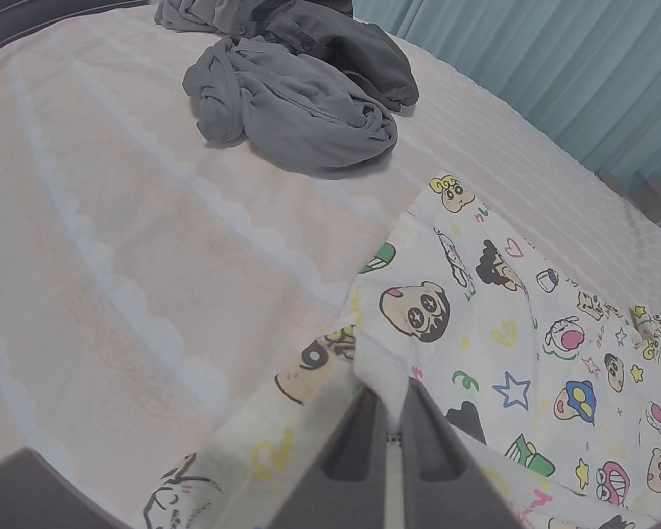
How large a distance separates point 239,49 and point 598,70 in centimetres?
155.4

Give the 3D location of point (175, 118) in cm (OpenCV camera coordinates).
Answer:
(-14.1, -12.2, 20.3)

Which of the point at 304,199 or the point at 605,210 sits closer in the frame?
the point at 304,199

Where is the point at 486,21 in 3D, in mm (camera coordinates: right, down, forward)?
(680, -1171, 807)

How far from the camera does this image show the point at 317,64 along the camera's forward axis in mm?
251

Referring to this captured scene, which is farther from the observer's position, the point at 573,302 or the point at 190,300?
the point at 573,302

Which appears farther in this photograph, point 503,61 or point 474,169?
point 503,61

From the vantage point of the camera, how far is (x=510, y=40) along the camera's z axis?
801mm

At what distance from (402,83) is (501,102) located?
0.82 metres

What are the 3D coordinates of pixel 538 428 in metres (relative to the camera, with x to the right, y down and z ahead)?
(0.126, 0.112, 0.123)

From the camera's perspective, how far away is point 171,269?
136 mm

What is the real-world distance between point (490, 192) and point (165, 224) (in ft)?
1.08

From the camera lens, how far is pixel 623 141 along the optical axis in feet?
2.49

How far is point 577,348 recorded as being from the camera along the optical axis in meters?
0.17

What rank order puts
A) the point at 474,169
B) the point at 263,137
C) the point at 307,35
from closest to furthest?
the point at 263,137
the point at 307,35
the point at 474,169

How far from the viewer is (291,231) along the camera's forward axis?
0.17 m

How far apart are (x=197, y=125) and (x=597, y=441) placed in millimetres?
399

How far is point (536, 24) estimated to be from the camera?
68.1cm

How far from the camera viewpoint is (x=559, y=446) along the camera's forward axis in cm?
11.5

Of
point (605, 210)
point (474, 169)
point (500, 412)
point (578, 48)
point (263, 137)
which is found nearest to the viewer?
point (500, 412)

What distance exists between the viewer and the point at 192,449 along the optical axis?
95 mm

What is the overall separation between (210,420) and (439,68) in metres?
1.01

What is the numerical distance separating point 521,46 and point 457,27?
0.34 meters
